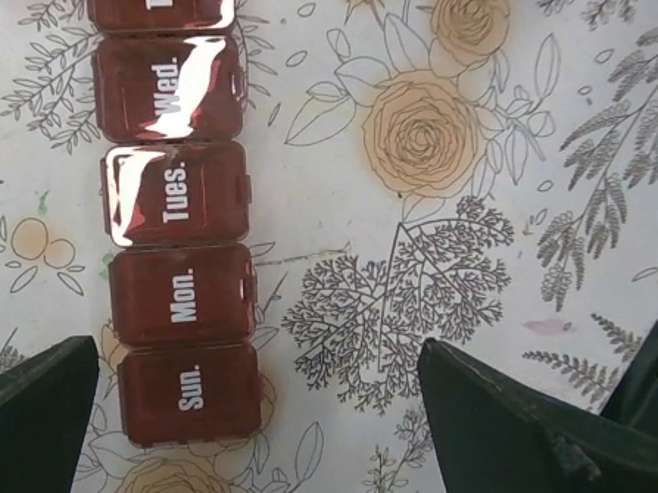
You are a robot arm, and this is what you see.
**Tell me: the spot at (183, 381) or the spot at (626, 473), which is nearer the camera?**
The spot at (626, 473)

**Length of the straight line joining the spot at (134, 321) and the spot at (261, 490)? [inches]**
3 inches

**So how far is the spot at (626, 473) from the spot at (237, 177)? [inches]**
5 inches

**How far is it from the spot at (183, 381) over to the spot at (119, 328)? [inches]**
1 inch

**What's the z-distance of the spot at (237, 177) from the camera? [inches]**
6 inches

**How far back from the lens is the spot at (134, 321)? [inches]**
6 inches

